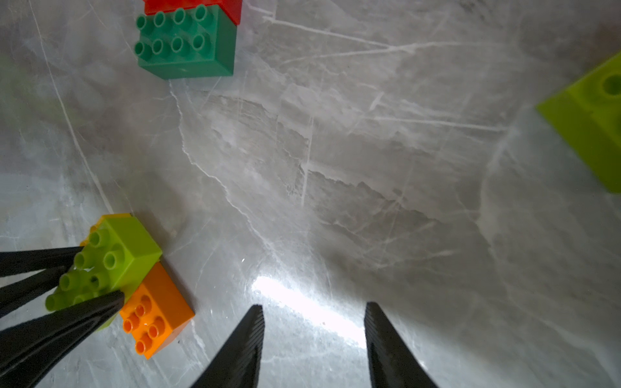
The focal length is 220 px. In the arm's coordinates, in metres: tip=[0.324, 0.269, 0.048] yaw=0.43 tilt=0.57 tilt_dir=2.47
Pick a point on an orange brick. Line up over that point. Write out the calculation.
Orange brick: pixel (156, 313)
Where the gripper would land: (328, 285)
Gap right in the picture ≈ -0.108 m
Gap up in the picture ≈ -0.021 m
Picture right, in the arm's axes = (cos(yaw), sin(yaw)) = (cos(0.43), sin(0.43)) = (0.909, 0.417)
Picture up, in the arm's axes = (-sin(yaw), cos(yaw)) = (-0.417, 0.909)
Move = gap right * picture right + gap up * picture up = -0.108 * (0.909, 0.417) + (-0.021) * (-0.417, 0.909) = (-0.089, -0.064) m
New position = tip + move = (0.324, 0.269) + (-0.089, -0.064) = (0.235, 0.205) m
Length of the move = sqrt((-0.089)^2 + (-0.064)^2) = 0.110 m
Already lined up (within 0.02 m)? 0.110 >= 0.02, so no
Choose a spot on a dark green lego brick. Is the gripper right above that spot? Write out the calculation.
Dark green lego brick: pixel (184, 46)
Where the gripper would land: (328, 285)
Gap right in the picture ≈ -0.086 m
Gap up in the picture ≈ 0.137 m
Picture right, in the arm's axes = (cos(yaw), sin(yaw)) = (cos(0.43), sin(0.43)) = (0.909, 0.417)
Picture up, in the arm's axes = (-sin(yaw), cos(yaw)) = (-0.417, 0.909)
Move = gap right * picture right + gap up * picture up = -0.086 * (0.909, 0.417) + 0.137 * (-0.417, 0.909) = (-0.135, 0.089) m
New position = tip + move = (0.324, 0.269) + (-0.135, 0.089) = (0.189, 0.358) m
Length of the move = sqrt((-0.135)^2 + 0.089^2) = 0.162 m
Lined up (within 0.02 m)? 0.162 >= 0.02, so no
